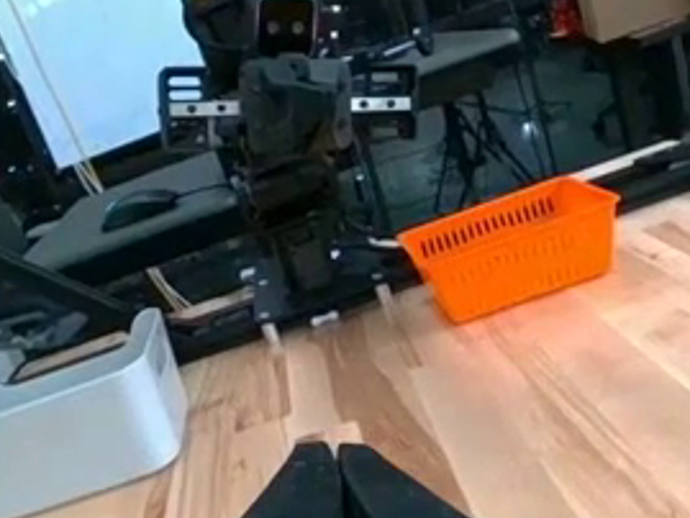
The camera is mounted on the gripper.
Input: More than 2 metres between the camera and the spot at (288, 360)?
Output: nope
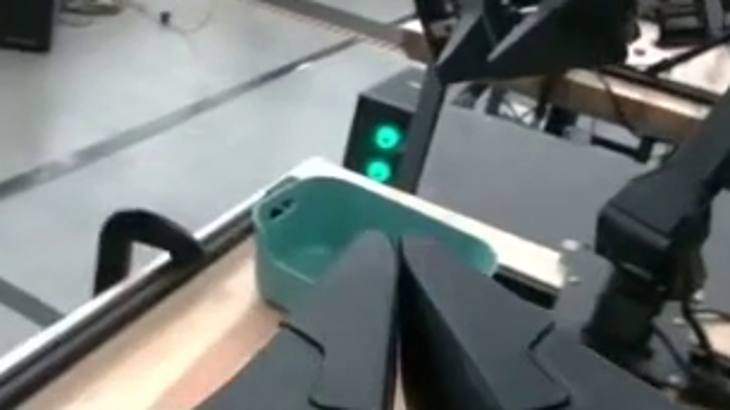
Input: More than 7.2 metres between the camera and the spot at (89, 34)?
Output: nope
